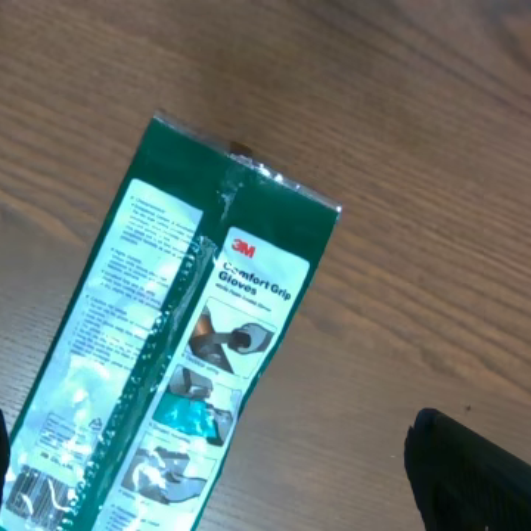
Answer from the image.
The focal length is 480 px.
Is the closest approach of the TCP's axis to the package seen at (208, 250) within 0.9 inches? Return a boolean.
false
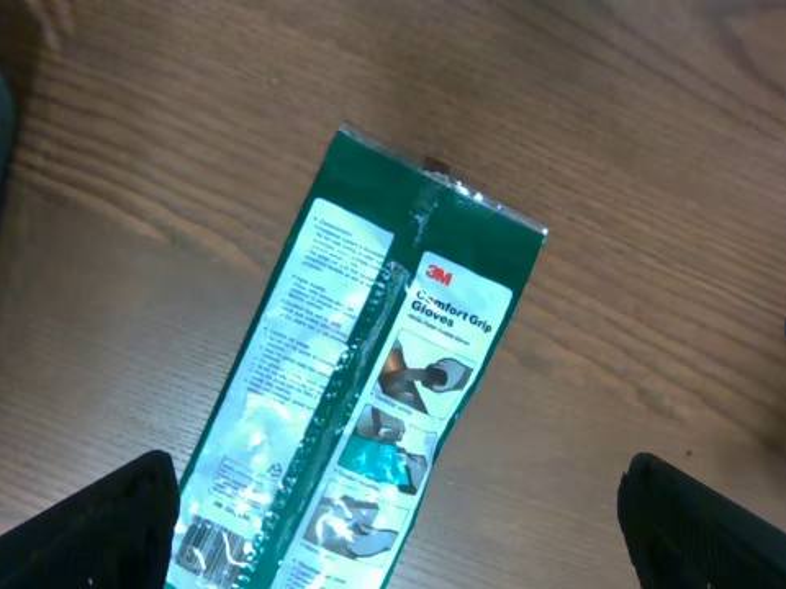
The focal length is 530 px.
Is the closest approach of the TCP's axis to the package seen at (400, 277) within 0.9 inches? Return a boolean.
false
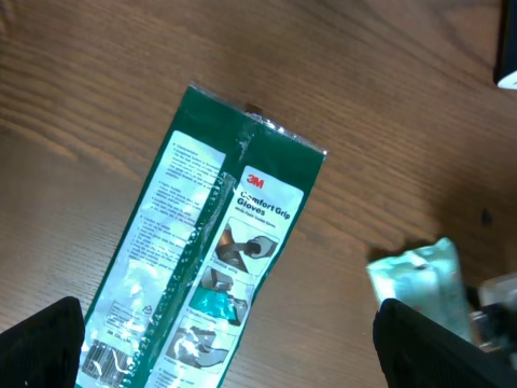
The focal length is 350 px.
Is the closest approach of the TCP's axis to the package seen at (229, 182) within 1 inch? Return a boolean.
false
